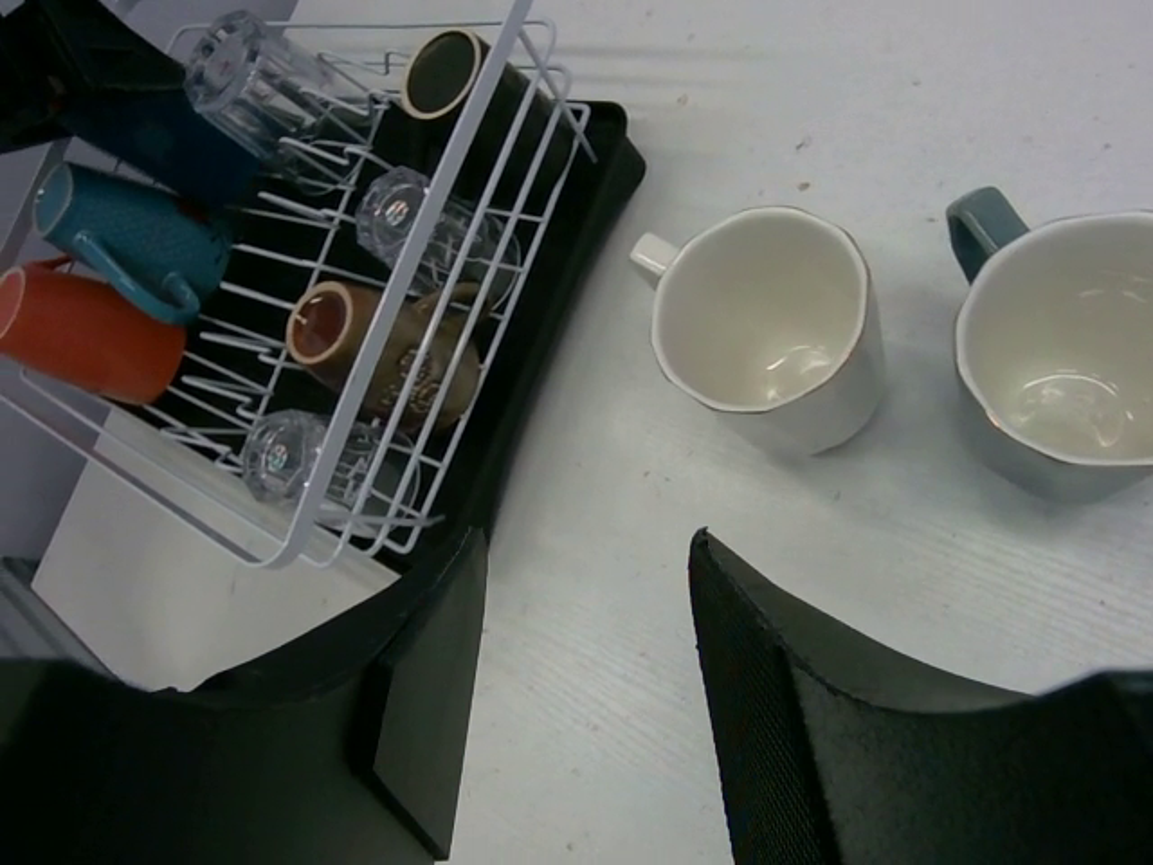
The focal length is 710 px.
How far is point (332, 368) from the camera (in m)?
0.32
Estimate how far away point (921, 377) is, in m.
0.33
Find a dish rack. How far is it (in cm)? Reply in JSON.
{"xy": [238, 373], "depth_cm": 50.3}
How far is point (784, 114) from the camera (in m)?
0.40
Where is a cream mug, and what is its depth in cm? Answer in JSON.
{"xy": [766, 328], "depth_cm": 33.9}
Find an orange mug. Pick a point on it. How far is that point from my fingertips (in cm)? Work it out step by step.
Where the fingertips would meet: pixel (584, 529), depth ~ 14.9 cm
Orange mug: pixel (69, 325), depth ~ 47.2 cm
Forward = object depth - fingertip depth = 47.2 - 14.9 = 32.3 cm
Right of the fingertips ~ -35.0 cm
Down from the fingertips ~ -9.8 cm
Total distance = sqrt(forward**2 + right**2 + down**2) = sqrt(32.3**2 + (-35.0)**2 + (-9.8)**2) = 48.6 cm
